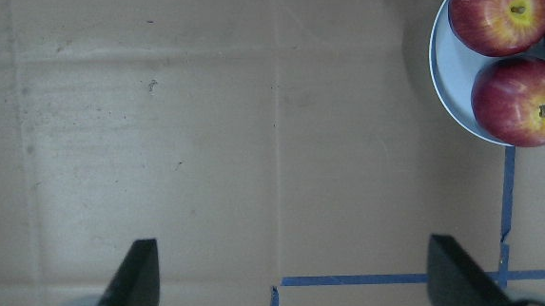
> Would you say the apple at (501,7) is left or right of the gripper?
Right.
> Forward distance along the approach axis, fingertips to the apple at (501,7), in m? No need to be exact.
0.20 m.
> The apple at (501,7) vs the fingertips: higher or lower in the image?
Higher.
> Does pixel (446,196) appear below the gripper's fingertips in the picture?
No.
